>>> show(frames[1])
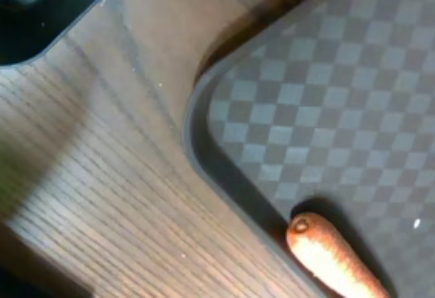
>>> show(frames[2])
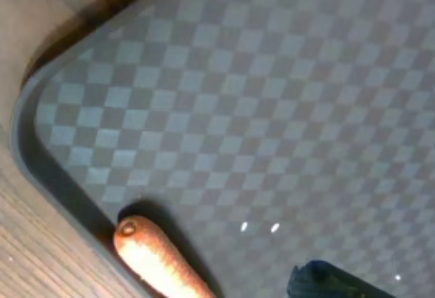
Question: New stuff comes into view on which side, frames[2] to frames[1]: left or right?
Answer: Left.

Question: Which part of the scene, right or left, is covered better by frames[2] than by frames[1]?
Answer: Right.

